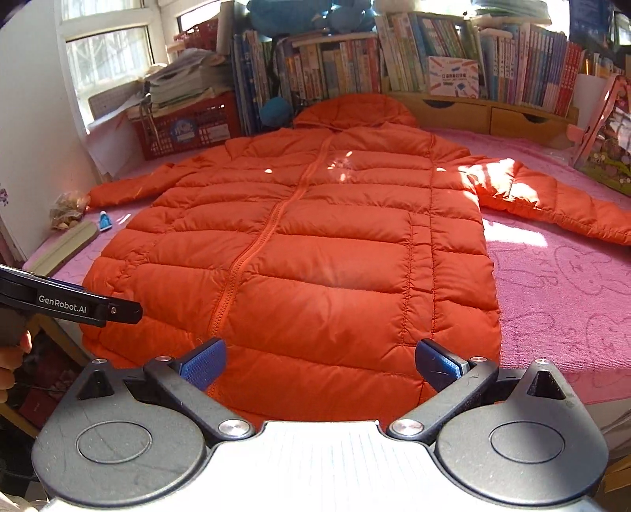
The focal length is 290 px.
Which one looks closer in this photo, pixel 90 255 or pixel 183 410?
pixel 183 410

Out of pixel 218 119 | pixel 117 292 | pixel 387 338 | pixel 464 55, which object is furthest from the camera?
pixel 218 119

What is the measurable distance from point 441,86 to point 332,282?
56.7 cm

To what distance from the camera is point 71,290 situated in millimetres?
127

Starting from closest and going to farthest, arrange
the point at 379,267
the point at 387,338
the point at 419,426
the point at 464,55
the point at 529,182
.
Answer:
the point at 419,426 → the point at 387,338 → the point at 379,267 → the point at 529,182 → the point at 464,55

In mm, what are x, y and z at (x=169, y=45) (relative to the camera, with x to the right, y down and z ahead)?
(-400, -589, 520)

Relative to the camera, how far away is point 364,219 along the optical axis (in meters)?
0.266

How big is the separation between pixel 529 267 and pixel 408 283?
0.454 feet

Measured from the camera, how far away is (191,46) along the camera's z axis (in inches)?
21.62

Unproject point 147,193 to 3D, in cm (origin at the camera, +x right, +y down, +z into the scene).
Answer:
(-30.8, -13.8, 44.2)

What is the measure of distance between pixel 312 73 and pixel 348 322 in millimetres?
649

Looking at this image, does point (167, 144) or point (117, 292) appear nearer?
point (117, 292)

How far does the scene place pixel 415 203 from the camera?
28.6cm

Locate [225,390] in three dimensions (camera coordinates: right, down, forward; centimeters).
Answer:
(-7.2, 8.8, 19.9)

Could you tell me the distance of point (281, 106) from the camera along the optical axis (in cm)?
61.0

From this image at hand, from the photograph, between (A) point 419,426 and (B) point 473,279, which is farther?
(B) point 473,279

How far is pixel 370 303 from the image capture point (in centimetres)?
19.7

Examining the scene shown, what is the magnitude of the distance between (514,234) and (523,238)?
1.2cm

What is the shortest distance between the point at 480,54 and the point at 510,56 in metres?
0.076

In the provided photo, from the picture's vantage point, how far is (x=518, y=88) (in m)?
0.468

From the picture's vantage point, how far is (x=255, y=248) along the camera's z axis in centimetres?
25.8

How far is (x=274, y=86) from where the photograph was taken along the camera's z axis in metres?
0.603

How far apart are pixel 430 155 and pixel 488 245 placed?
0.196 meters
